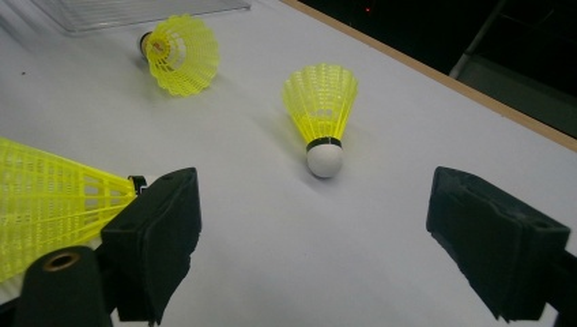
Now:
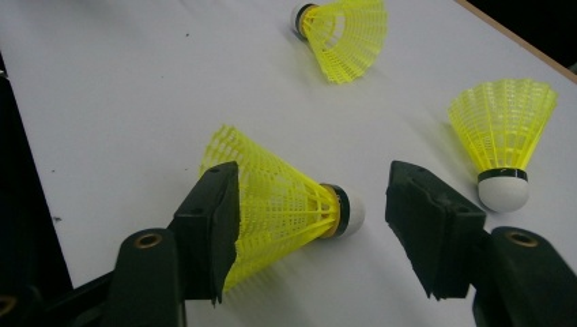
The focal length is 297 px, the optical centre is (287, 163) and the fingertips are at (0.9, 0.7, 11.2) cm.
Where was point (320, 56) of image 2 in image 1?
[160, 74]
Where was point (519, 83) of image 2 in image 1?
[318, 68]
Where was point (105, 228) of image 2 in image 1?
out of view
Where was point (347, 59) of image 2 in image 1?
[194, 74]
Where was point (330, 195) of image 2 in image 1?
[129, 184]
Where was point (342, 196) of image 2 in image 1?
[139, 183]
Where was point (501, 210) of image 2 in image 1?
[327, 175]
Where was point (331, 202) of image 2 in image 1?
[130, 189]
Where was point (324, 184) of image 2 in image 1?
[131, 176]
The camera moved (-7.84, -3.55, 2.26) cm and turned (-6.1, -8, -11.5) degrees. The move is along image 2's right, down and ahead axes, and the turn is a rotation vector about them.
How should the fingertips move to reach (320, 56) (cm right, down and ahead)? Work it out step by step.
Match in image 1: (160, 74)
Lens distortion: small
Corrected for the turn = (160, 74) rotated by (6.1, 8, 11.5) degrees = (225, 24)
Parallax in x = 225 - 320 = -95 px
Pixels from centre = 225 - 287 = -62 px
Depth = (focal length * move right - pixels from centre * move ahead) / parallax = (297 * (-7.84) - (-62) * 2.26) / (-95) = (-2328.48 - (-140.12)) / (-95) = -2188.36 / (-95) = 23.0 cm
Right of the camera = (x - centre x) * depth / focal length = (320 - 287) * 23.0 / 297 = 2.6 cm
Down from the camera = (y - centre y) * depth / focal length = (56 - 163) * 23.0 / 297 = -8.3 cm
From the fingertips = (right, down, depth) - fingertips = (2.6, -8.3, 23.0) - (0.9, 0.7, 11.2) = (1.7, -9.0, 11.8) cm
Is that point where the fingertips would close? no
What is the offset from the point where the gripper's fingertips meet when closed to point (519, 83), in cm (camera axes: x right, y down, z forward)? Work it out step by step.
Match in image 1: (318, 68)
Lens distortion: small
Corrected for the turn = (318, 68) rotated by (6.1, 8, 11.5) degrees = (386, 42)
Parallax in x = 386 - 519 = -133 px
Pixels from centre = 386 - 287 = 99 px
Depth = (focal length * move right - pixels from centre * move ahead) / parallax = (297 * (-7.84) - 99 * 2.26) / (-133) = (-2328.48 - 223.74) / (-133) = -2552.22 / (-133) = 19.2 cm
Right of the camera = (x - centre x) * depth / focal length = (519 - 287) * 19.2 / 297 = 15.0 cm
Down from the camera = (y - centre y) * depth / focal length = (83 - 163) * 19.2 / 297 = -5.2 cm
From the fingertips = (right, down, depth) - fingertips = (15.0, -5.2, 19.2) - (0.9, 0.7, 11.2) = (14.1, -5.9, 8.0) cm
Is that point where the fingertips would close? no
